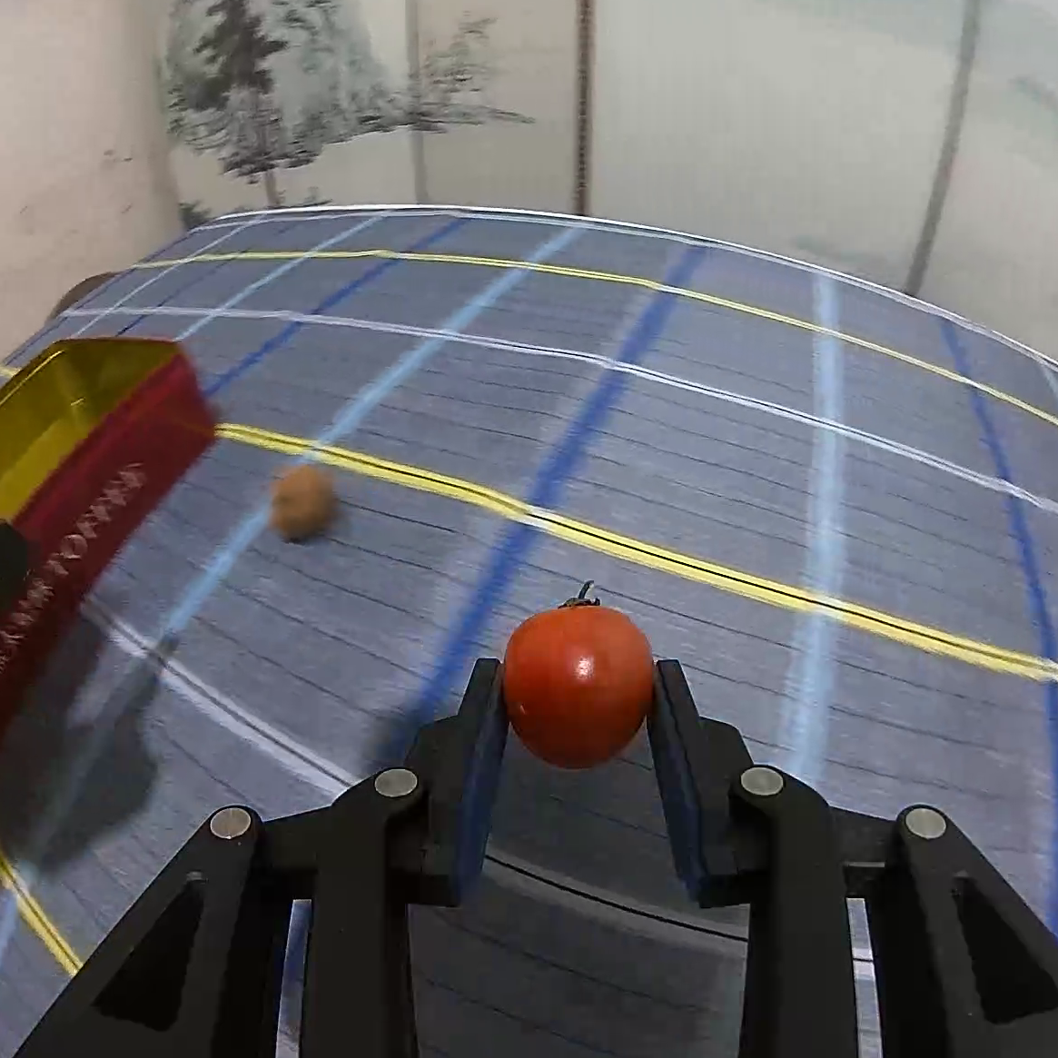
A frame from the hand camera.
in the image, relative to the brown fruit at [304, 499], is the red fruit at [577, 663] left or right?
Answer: right
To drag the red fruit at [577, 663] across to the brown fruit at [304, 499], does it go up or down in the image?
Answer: up
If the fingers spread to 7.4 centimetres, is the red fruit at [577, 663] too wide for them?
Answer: nope
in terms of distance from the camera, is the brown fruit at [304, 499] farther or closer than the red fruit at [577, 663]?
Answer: farther
